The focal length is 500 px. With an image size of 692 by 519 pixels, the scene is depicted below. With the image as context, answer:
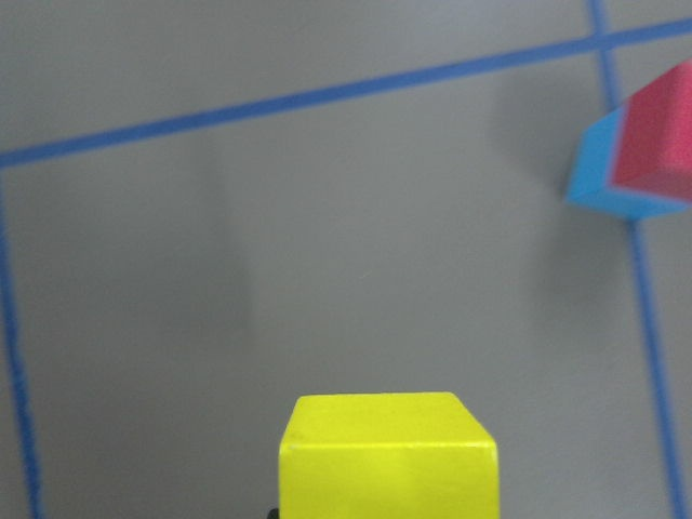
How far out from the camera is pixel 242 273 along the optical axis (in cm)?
31.5

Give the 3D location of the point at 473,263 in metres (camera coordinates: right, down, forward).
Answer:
(0.079, 0.001, 0.314)

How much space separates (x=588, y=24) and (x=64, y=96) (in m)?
0.335

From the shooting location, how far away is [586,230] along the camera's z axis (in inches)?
12.57

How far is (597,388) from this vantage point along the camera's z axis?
0.322 m

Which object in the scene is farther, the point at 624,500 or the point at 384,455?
the point at 624,500

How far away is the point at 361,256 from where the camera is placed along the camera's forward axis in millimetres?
314

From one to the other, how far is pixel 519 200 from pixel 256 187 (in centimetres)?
16.5

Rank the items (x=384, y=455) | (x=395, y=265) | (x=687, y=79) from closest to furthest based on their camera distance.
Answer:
1. (x=384, y=455)
2. (x=687, y=79)
3. (x=395, y=265)

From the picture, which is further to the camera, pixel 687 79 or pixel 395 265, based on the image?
pixel 395 265

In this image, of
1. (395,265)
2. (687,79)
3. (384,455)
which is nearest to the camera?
(384,455)

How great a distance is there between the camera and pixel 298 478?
0.394ft

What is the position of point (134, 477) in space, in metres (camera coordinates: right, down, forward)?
(-0.134, 0.137, 0.318)

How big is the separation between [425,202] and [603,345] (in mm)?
147

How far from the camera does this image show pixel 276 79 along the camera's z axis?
12.45 inches

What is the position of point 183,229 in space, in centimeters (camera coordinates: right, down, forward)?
(-10.2, -2.0, 31.6)

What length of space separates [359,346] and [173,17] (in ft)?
0.779

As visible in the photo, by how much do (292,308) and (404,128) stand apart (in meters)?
0.134

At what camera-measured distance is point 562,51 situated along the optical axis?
0.316 m

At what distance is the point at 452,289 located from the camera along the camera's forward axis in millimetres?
314

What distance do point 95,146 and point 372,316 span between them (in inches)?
8.07

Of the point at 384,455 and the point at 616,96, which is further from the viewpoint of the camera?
the point at 616,96

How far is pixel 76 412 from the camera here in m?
0.316
